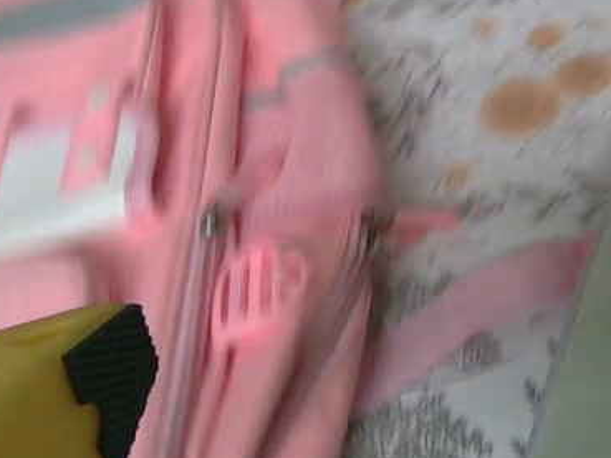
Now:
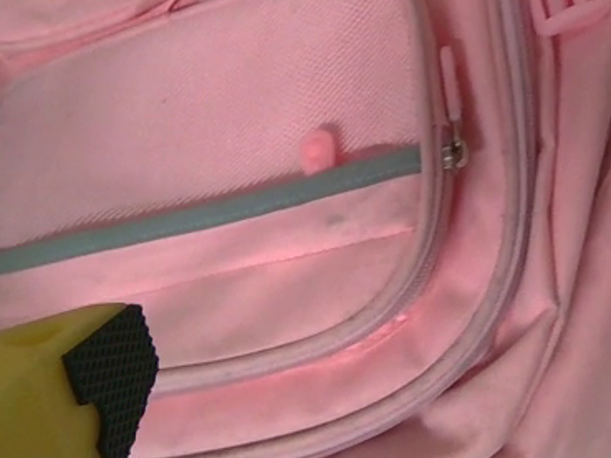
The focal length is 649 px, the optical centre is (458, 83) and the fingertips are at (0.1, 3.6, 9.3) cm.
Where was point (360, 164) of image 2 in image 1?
out of view
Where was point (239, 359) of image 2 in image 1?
out of view
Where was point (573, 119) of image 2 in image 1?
[222, 441]
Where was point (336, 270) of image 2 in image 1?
out of view
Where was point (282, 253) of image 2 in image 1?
out of view
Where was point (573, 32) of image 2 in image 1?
[244, 343]
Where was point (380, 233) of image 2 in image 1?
out of view
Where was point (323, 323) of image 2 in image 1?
out of view
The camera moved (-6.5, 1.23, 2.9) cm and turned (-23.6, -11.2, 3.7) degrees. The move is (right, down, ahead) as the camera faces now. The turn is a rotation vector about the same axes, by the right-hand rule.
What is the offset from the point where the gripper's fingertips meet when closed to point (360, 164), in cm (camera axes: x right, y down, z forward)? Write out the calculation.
Same point in image 1: out of view, so can't triangulate
Estimated depth ~ 21.8 cm
Right of the camera = (x - centre x) * depth / focal length = (360 - 458) * 21.8 / 649 = -3.3 cm
Down from the camera = (y - centre y) * depth / focal length = (164 - 83) * 21.8 / 649 = 2.7 cm
From the fingertips = (right, down, depth) - fingertips = (-3.3, 2.7, 21.8) - (0.1, 3.6, 9.3) = (-3.4, -0.9, 12.5) cm
If I closed now, would that point be between the fingertips? no
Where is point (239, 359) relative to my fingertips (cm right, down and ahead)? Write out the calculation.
Same point in image 1: out of view, so can't triangulate
Estimated depth ~ 20.9 cm
Right of the camera = (x - centre x) * depth / focal length = (239 - 458) * 20.9 / 649 = -7.1 cm
Down from the camera = (y - centre y) * depth / focal length = (359 - 83) * 20.9 / 649 = 8.9 cm
From the fingertips = (right, down, depth) - fingertips = (-7.1, 8.9, 20.9) - (0.1, 3.6, 9.3) = (-7.2, 5.3, 11.6) cm
If I closed now, would that point be between the fingertips? no
